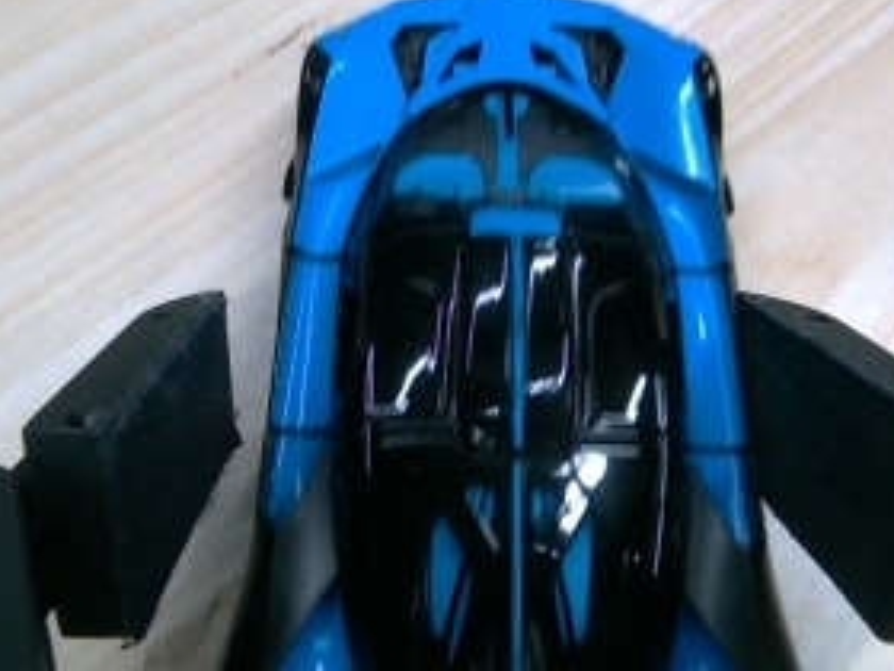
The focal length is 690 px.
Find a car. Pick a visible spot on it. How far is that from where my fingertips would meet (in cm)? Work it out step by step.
Where the fingertips would meet: pixel (478, 327), depth ~ 11.2 cm
Car: pixel (506, 516), depth ~ 7.1 cm
Forward = object depth - fingertip depth = 7.1 - 11.2 = -4.1 cm
Right of the fingertips ~ -0.1 cm
Down from the fingertips ~ 1.7 cm
Distance = sqrt(forward**2 + right**2 + down**2) = sqrt((-4.1)**2 + (-0.1)**2 + 1.7**2) = 4.4 cm
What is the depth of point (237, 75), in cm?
14.3
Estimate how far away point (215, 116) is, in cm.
13.9
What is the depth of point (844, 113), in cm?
13.2
